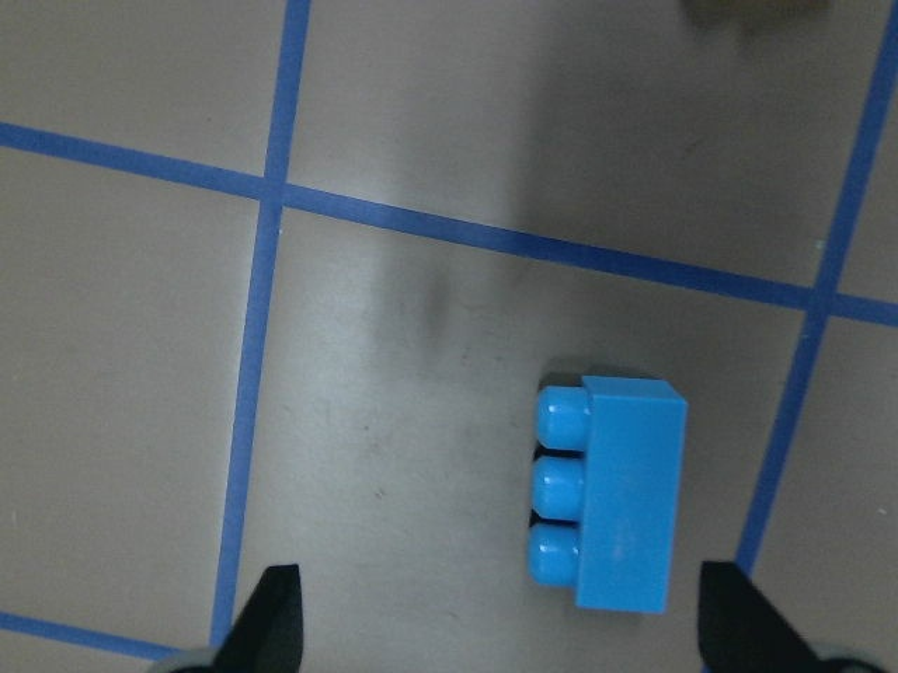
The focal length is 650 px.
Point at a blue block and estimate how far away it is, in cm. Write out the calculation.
Location: (618, 492)
Edge pixels: (594, 609), (615, 378)
Size in the image = sqrt((615 - 594)^2 + (609 - 378)^2) = 232 px
True size: about 9.4 cm
Distance = focal length * true size / size in the image = 650 * 9.4 / 232 = 26.3 cm
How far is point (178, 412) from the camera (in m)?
0.289
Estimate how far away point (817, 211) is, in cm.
25.7
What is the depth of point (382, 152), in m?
0.258
